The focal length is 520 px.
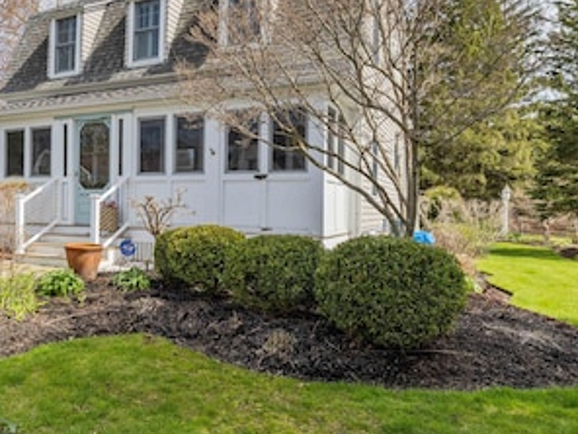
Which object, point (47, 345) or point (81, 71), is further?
point (81, 71)

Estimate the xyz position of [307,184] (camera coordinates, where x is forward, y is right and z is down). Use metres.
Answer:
(10.00, 0.23, -0.60)

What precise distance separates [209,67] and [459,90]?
369cm

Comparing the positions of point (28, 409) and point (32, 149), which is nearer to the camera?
point (28, 409)

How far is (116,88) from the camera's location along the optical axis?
1254cm

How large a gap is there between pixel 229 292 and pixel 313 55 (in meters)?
3.26

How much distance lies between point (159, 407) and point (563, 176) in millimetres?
15656

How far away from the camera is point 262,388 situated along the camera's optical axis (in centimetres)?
468

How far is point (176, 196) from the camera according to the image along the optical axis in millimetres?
10348

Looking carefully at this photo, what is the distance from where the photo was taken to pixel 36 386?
4295 mm

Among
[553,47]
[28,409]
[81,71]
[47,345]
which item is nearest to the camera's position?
[28,409]

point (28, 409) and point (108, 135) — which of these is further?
point (108, 135)

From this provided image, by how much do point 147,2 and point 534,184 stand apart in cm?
1377

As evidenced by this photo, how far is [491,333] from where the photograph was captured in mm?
6425

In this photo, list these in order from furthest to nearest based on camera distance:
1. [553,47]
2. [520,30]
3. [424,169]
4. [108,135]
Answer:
[424,169], [108,135], [553,47], [520,30]

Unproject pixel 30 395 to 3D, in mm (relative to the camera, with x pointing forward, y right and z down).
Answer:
(4116, -2208, 1542)

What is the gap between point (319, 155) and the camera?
10115 mm

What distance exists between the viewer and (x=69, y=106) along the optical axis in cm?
1113

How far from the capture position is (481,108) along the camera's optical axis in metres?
7.63

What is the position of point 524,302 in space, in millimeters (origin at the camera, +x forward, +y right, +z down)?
(9008, 3314, 1255)

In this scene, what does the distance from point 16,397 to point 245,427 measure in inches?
76.6

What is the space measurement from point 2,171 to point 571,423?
40.3ft

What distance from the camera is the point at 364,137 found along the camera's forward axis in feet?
33.3
